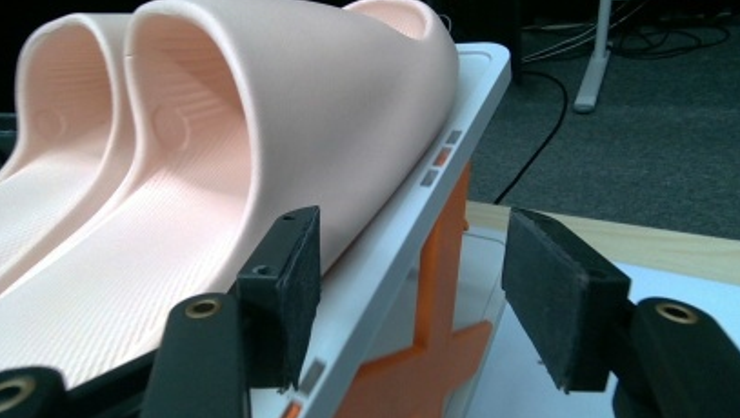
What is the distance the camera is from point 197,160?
0.574ft

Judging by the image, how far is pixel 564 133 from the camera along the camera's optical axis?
55.02 inches

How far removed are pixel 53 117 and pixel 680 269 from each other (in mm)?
424

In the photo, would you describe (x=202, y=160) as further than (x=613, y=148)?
No

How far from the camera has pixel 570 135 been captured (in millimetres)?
1379

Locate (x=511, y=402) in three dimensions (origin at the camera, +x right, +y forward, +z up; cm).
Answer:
(9.0, 25.0, -12.3)

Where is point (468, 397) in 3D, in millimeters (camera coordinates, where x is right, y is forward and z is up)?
(63, 251, -120)

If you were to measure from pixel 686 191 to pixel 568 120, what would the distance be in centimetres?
47.1

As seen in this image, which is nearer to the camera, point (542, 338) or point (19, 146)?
point (542, 338)

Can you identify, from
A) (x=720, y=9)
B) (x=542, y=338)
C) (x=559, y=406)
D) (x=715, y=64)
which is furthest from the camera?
(x=720, y=9)

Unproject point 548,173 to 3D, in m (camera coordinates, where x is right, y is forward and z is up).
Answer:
(0.586, 1.290, 0.117)

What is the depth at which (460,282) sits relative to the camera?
1.021 ft

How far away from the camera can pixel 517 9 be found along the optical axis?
130.5cm

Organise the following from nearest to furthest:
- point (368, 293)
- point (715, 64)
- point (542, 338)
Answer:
point (542, 338)
point (368, 293)
point (715, 64)

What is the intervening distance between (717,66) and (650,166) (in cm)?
61.0

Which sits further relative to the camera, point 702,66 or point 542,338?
point 702,66

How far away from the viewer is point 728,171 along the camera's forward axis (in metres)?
1.10

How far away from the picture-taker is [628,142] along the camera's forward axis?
1.28 m

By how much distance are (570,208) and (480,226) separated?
93.9cm

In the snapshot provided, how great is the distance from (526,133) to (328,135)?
4.836 feet

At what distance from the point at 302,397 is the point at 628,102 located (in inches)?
66.08

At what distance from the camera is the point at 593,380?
7.4 cm

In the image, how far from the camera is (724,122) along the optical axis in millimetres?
1222
